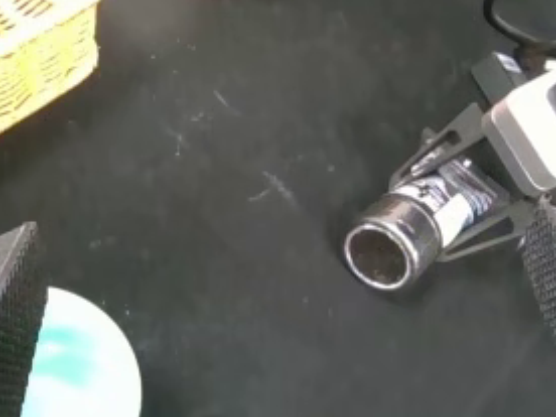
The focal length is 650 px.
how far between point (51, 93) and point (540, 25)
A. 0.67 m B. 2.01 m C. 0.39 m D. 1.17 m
C.
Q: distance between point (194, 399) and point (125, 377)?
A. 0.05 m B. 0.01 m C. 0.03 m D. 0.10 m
D.
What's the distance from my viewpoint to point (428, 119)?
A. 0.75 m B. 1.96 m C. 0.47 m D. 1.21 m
C.
